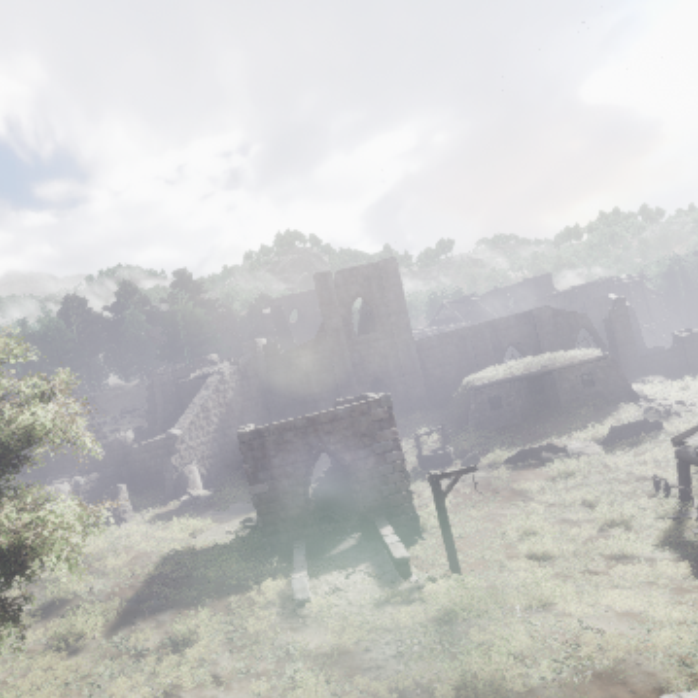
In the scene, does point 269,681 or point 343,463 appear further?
point 343,463

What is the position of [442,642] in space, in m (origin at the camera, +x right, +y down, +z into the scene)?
(2.20, 7.06, 14.34)

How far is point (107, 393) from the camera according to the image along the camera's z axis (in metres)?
74.6

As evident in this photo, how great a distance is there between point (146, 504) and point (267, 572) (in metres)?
16.4

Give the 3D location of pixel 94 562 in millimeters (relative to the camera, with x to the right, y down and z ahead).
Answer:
(-9935, 8379, 22864)

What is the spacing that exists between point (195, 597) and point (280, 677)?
5598 mm

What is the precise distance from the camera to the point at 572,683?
489 inches

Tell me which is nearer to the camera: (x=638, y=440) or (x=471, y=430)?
(x=638, y=440)

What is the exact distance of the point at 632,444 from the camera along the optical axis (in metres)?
30.8

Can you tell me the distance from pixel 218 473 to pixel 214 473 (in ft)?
1.29

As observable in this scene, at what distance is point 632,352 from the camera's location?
45874 millimetres

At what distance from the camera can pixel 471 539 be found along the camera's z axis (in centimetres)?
2302

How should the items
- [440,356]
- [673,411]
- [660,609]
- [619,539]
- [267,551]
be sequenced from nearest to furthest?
[660,609], [619,539], [267,551], [673,411], [440,356]

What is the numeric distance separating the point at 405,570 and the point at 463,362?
2781 centimetres

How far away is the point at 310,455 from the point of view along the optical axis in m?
23.4

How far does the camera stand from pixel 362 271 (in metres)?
45.0

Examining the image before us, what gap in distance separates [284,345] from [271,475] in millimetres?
31580

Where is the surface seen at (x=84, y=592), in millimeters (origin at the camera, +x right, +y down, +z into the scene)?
(-9263, 8541, 20415)

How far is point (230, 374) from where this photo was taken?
134 feet

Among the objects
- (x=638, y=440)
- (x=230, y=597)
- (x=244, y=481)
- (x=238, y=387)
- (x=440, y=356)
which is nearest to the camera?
(x=230, y=597)

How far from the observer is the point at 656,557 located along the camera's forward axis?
1927 centimetres

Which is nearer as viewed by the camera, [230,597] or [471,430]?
[230,597]

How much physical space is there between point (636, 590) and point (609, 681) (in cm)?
529
